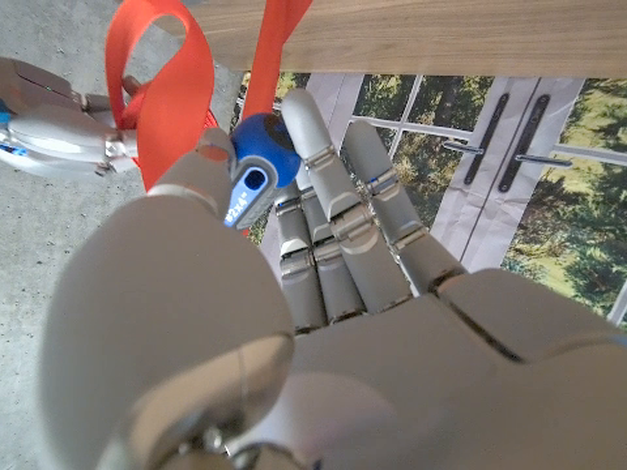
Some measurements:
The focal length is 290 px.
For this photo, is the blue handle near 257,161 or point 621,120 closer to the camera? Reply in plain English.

The blue handle near 257,161, by the look of it.

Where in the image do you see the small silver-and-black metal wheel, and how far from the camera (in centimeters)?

There isn't a small silver-and-black metal wheel in this view.

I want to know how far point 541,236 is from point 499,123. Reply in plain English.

Somewhere around 15.6 centimetres.

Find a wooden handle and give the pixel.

I can't tell, because I don't see any wooden handle.

